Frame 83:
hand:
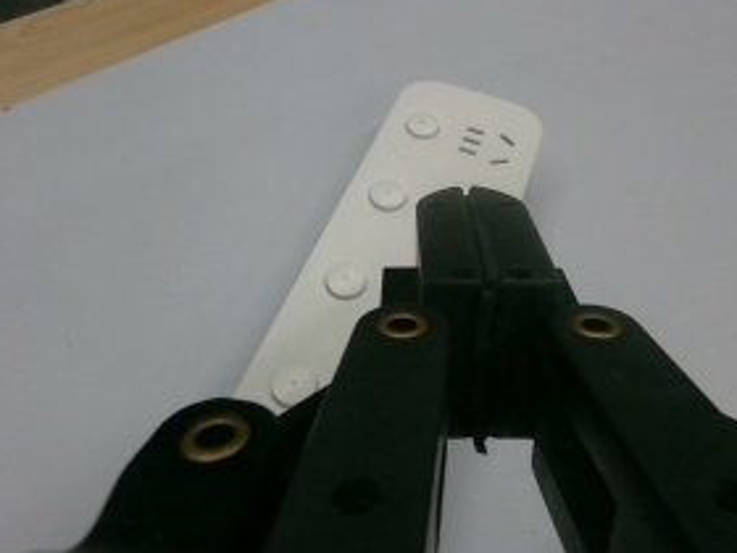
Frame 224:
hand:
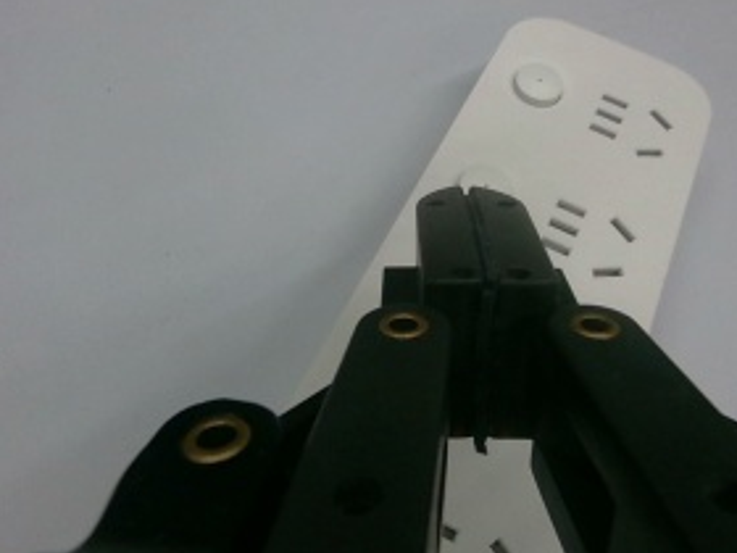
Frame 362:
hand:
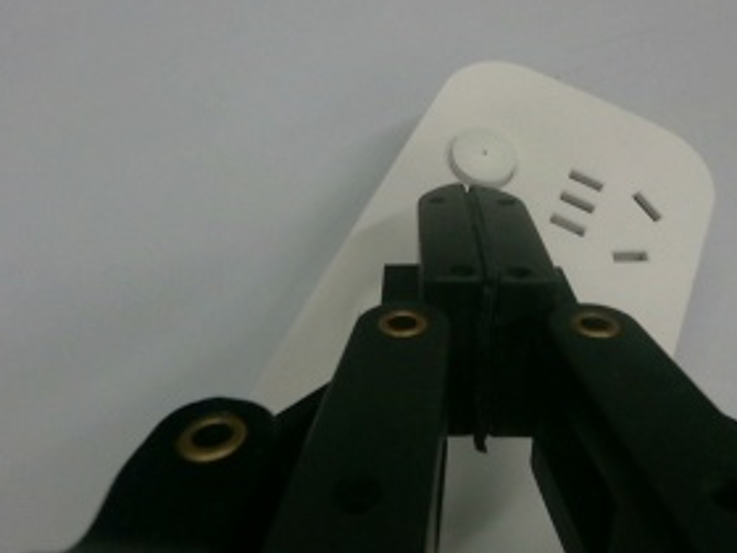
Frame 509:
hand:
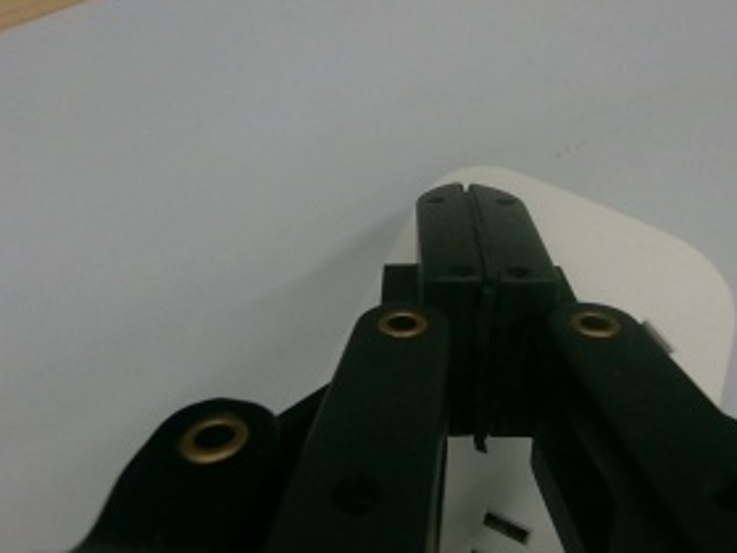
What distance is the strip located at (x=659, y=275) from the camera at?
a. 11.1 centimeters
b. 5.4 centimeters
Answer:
a
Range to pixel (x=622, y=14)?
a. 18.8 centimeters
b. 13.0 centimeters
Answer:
a
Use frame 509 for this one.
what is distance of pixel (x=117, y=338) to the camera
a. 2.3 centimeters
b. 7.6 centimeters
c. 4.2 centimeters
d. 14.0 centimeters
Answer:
d
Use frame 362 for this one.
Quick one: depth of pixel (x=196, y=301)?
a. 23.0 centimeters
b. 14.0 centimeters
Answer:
b
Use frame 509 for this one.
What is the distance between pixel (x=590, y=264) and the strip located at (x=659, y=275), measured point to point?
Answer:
1.4 centimeters
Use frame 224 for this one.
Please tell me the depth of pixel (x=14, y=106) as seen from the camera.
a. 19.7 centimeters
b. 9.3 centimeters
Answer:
a
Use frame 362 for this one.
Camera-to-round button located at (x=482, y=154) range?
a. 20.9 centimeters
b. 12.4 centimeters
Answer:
b
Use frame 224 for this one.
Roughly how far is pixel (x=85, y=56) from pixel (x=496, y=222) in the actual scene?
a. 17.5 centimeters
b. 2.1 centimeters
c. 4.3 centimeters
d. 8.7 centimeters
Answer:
a
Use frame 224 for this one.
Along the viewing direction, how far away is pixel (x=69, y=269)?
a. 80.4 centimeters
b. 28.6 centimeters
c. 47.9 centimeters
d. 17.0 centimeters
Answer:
d
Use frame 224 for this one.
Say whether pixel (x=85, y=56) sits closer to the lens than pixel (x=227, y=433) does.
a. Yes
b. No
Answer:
b
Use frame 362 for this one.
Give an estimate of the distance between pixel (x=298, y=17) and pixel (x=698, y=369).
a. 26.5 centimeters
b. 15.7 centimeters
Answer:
b
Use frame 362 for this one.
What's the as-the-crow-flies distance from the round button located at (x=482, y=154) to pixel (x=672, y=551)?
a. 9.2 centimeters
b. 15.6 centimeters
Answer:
a
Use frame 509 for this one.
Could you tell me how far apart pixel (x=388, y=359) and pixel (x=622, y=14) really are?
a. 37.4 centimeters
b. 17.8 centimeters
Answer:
b
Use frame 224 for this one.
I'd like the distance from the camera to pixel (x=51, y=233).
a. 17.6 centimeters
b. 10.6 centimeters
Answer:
a
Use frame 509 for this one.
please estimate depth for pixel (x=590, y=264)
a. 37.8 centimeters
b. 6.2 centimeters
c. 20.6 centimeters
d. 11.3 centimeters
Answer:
d
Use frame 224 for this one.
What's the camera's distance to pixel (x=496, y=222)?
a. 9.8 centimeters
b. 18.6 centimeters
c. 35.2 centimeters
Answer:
a
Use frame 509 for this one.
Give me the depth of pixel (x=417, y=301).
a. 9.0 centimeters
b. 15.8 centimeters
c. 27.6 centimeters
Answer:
a
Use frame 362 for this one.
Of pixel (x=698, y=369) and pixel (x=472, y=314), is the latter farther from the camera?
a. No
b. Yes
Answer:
a
